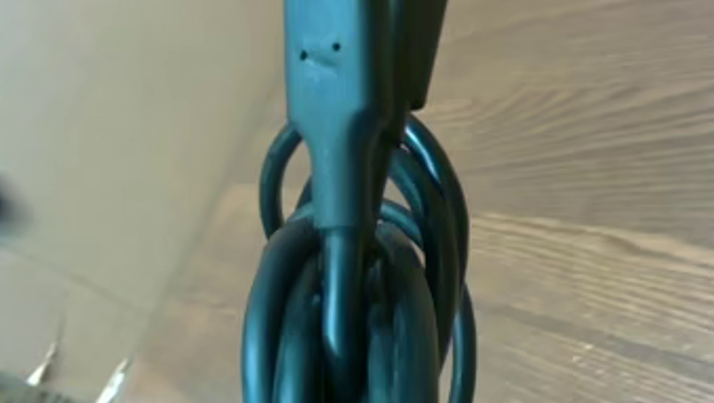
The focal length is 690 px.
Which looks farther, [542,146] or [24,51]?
[24,51]

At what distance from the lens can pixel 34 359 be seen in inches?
36.12

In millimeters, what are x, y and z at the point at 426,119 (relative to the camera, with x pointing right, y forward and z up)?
(72, 716, 84)

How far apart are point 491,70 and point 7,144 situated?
24.51 inches

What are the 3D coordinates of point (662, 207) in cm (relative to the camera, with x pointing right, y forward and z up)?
(20.1, 44.7, -0.4)

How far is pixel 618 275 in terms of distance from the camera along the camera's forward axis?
0.45 m

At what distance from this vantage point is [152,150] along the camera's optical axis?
38.86 inches

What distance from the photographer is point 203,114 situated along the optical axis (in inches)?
40.24

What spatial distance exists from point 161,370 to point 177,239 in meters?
0.21

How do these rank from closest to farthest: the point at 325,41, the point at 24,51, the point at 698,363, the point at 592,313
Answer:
the point at 325,41 < the point at 698,363 < the point at 592,313 < the point at 24,51

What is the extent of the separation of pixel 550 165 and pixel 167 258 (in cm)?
64.0

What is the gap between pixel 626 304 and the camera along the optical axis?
429 millimetres

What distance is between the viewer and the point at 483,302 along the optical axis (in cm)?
52.1

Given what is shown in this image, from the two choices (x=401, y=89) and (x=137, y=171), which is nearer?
(x=401, y=89)

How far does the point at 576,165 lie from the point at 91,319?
0.72 m

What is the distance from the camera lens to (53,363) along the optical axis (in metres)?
0.93

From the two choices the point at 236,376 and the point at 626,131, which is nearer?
the point at 626,131

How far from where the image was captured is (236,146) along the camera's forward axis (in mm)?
1052

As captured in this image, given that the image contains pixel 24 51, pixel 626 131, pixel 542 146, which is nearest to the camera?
pixel 626 131

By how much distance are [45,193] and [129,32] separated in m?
0.25

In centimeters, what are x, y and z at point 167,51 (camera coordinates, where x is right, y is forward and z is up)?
(-27.0, 98.9, 21.2)

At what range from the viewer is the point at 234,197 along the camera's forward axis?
0.99 metres

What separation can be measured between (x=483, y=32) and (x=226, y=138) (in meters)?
0.47
